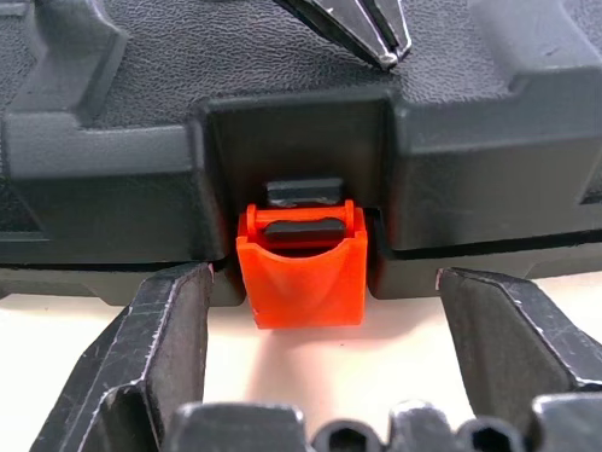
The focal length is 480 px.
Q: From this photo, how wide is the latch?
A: 27 mm
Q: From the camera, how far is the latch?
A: 102 mm
